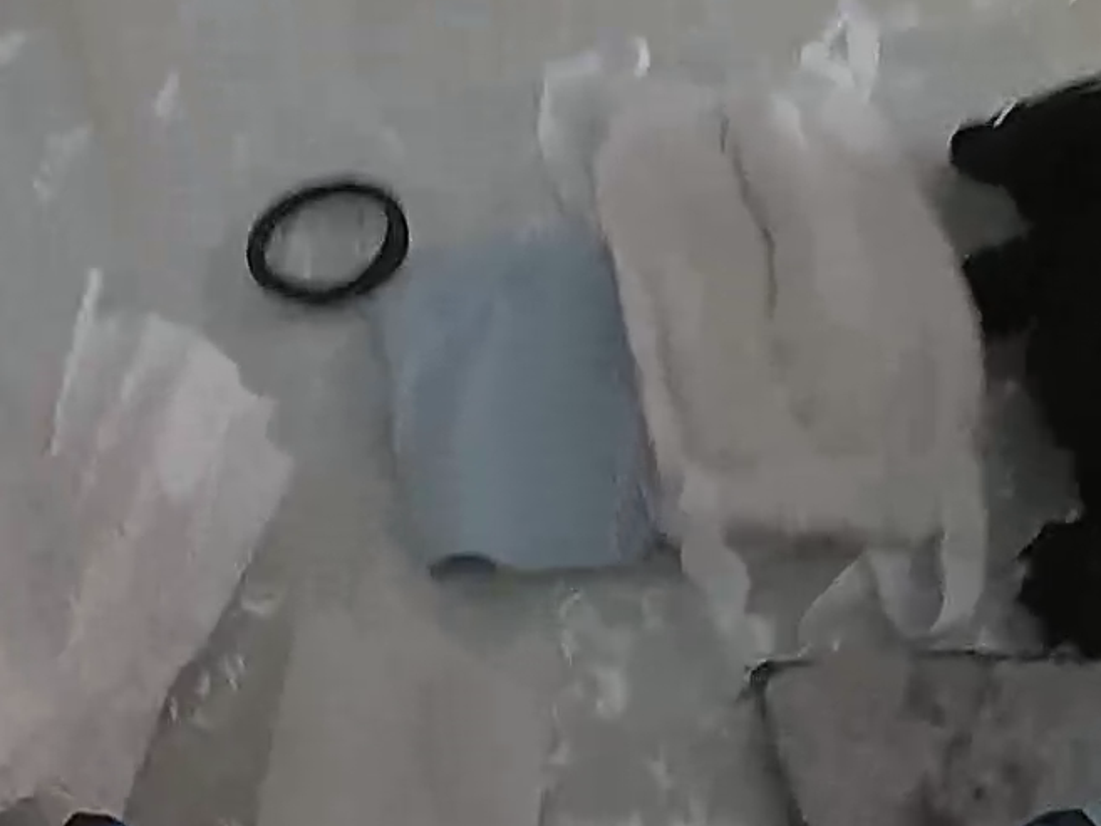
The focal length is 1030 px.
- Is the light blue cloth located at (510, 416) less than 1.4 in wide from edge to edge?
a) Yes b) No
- b
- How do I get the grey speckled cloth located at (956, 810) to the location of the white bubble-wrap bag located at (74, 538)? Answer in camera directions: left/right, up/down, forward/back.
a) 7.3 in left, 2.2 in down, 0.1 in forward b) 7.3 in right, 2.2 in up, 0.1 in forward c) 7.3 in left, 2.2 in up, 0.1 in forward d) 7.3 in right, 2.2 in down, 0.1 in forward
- c
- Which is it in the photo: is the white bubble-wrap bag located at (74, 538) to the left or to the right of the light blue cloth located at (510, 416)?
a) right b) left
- b
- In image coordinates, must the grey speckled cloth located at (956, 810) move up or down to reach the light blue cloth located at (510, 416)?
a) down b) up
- b
